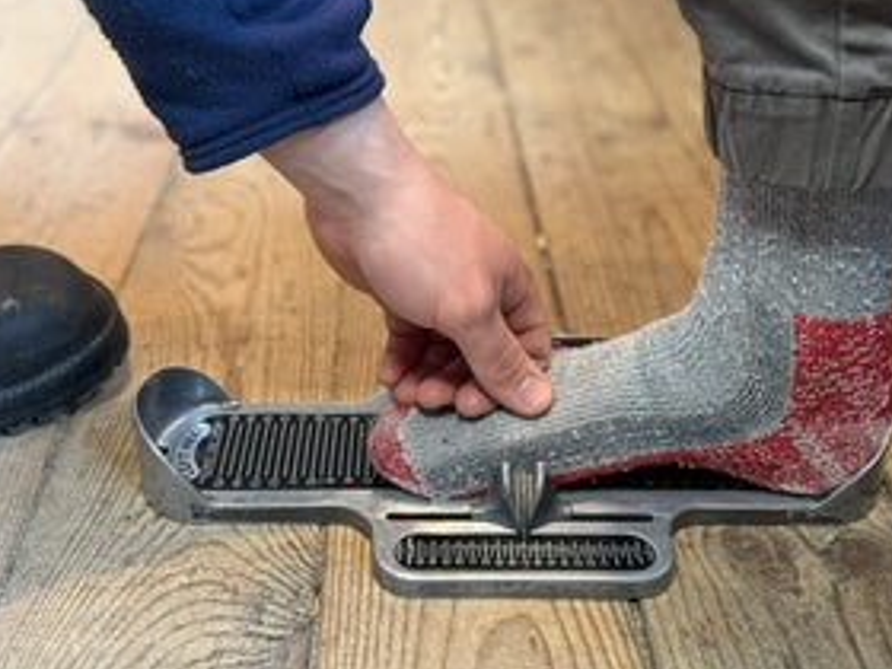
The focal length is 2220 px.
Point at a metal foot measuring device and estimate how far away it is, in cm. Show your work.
Position in the image: (434, 533)
Endpoints: (141, 450), (855, 514)
Size in the image = sqrt((855 - 141)^2 + (514 - 450)^2) = 717 px
True size: about 34.6 cm
Distance from the camera = focal length * true size / size in the image = 2220 * 34.6 / 717 = 107.1 cm
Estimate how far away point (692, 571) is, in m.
1.045
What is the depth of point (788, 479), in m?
1.070
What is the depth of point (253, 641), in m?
0.990
